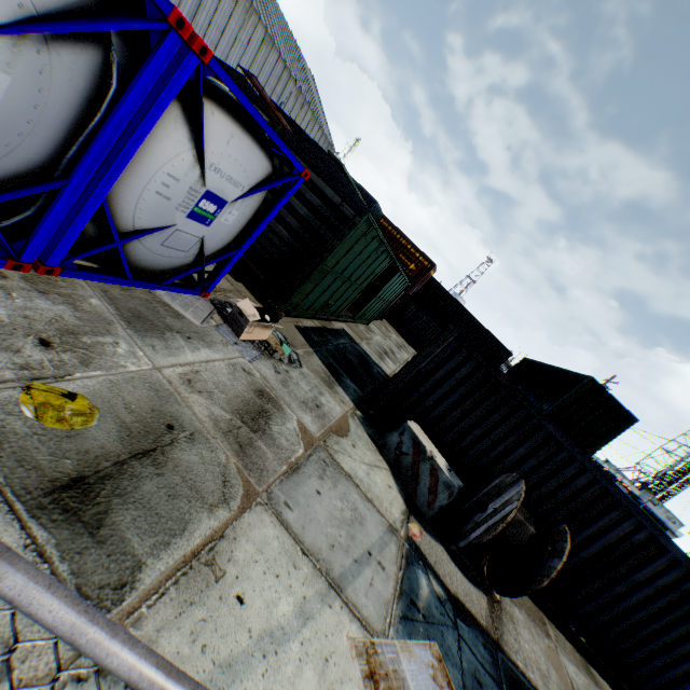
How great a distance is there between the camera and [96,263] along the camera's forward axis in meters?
4.86

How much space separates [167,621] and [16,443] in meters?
1.66

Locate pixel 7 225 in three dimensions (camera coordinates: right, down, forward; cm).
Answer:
(-337, -119, 344)

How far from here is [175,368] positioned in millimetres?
4438

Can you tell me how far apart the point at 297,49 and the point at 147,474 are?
61.6 m

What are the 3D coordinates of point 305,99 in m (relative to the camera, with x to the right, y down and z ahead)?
(-4.93, -30.70, 43.19)

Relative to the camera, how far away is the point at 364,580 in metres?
4.12

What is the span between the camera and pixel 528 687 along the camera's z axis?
16.4ft

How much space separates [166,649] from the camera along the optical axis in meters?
2.25

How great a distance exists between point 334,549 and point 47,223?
4755 millimetres

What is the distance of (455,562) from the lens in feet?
20.4

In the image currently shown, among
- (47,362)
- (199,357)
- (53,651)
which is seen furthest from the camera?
(199,357)

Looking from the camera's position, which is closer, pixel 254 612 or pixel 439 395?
pixel 254 612

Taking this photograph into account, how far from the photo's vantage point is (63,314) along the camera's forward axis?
3713 millimetres

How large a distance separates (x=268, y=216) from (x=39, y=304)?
12.1 ft

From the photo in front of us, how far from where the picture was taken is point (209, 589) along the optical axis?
273 cm

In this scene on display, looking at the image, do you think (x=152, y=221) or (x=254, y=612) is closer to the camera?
(x=254, y=612)

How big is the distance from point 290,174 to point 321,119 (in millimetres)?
55457

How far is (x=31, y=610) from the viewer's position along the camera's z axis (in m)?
0.71

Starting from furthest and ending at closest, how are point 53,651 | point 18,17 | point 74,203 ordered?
point 74,203, point 18,17, point 53,651

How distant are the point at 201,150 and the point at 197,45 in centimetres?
110

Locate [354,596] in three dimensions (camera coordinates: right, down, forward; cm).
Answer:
(10, 277, 380)

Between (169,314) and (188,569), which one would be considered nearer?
(188,569)
